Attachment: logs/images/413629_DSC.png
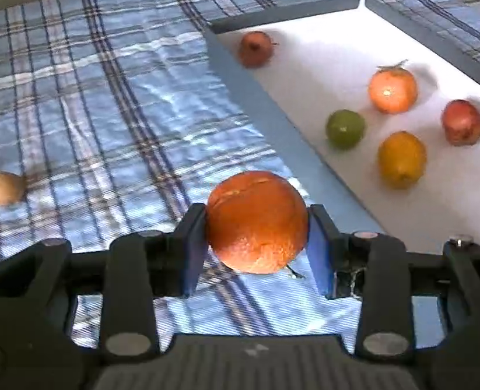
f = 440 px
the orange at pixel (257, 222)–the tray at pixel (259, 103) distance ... 17.0 cm
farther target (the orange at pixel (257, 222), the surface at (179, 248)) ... The orange at pixel (257, 222)
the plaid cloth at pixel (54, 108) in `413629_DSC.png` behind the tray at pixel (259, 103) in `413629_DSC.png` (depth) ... 4.7 cm
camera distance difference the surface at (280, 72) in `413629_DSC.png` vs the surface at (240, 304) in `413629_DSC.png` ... 14.2 cm
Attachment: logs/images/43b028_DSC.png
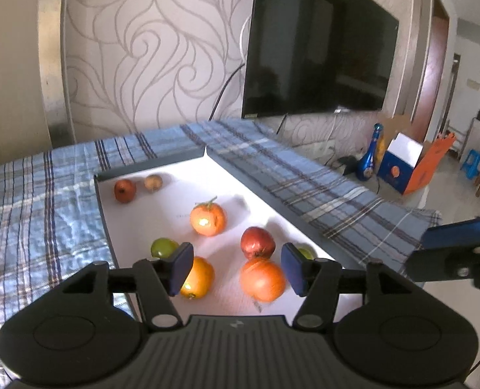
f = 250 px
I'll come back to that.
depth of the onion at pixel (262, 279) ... 18.9 cm
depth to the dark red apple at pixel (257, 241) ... 22.5 cm
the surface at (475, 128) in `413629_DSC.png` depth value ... 27.4 cm
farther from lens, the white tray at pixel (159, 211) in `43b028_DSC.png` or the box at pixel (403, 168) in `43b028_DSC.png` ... The box
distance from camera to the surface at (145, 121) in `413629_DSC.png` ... 33.1 cm
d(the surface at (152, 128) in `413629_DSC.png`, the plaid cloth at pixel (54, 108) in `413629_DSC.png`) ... 9.5 cm
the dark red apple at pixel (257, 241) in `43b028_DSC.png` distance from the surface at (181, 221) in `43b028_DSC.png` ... 10.5 cm
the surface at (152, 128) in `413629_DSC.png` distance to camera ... 32.5 cm
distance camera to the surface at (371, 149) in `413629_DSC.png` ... 29.8 cm
